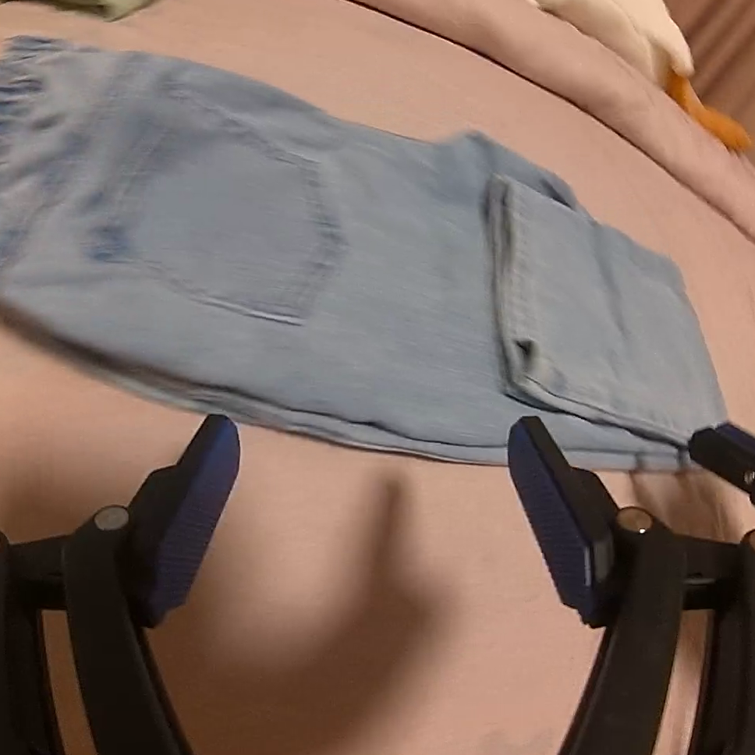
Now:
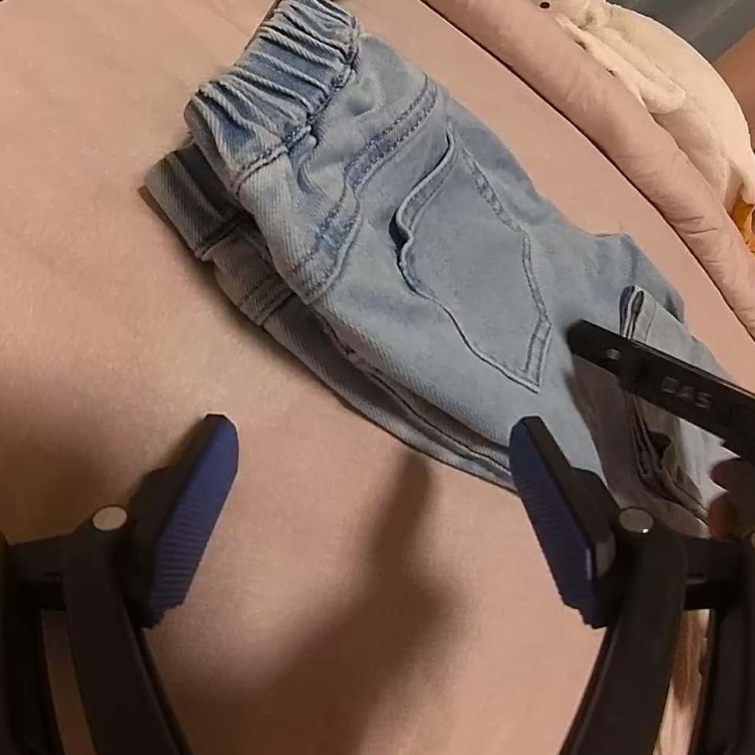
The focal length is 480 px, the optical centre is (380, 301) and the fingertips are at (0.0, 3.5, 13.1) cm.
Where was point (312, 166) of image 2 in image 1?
[4, 187]
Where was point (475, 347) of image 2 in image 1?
[200, 294]
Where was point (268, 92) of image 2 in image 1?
out of view
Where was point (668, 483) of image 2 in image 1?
[540, 394]
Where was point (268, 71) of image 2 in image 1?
out of view
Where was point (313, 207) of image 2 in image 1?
out of view
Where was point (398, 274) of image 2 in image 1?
[87, 250]
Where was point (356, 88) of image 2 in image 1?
[42, 107]
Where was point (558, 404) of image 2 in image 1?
[342, 332]
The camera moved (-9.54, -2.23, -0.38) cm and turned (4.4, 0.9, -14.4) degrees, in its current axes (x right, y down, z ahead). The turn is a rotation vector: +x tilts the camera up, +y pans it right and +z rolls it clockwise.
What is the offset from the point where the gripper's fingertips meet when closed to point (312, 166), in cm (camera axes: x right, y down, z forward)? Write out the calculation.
Same point in image 1: (4, 187)
Lens distortion: too large to triangulate
Estimated depth ≈ 11.9 cm
Right of the camera ≈ -1.7 cm
Down from the camera ≈ -3.5 cm
Offset = (right, down, depth) - fingertips = (-1.7, -3.5, 11.9) - (0.0, 3.5, 13.1) = (-1.7, -7.0, -1.2) cm
Between the fingers? no
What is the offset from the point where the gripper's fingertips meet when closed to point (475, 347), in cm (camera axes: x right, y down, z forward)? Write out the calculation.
Same point in image 1: (200, 294)
Lens distortion: small
Corrected for the turn = (200, 294) rotated by (-4.4, -0.9, 14.4) degrees = (195, 285)
Shift in x = 195 - 475 = -280 px
Pixels from centre = 195 - 380 = -185 px
Depth = (focal length × move right - pixels from centre × move ahead) / shift = (480 × (-9.54) - (-185) × (-0.38)) / (-280) = (-4579.2 - 70.3) / (-280) = -4649.5 / (-280) = 16.6 cm
Right of the camera = (x - centre x) × depth / focal length = (475 - 380) × 16.6 / 480 = 3.3 cm
Down from the camera = (y - centre y) × depth / focal length = (347 - 301) × 16.6 / 480 = 1.6 cm
Offset = (right, down, depth) - fingertips = (3.3, 1.6, 16.6) - (0.0, 3.5, 13.1) = (3.3, -1.9, 3.5) cm
Between the fingers? no
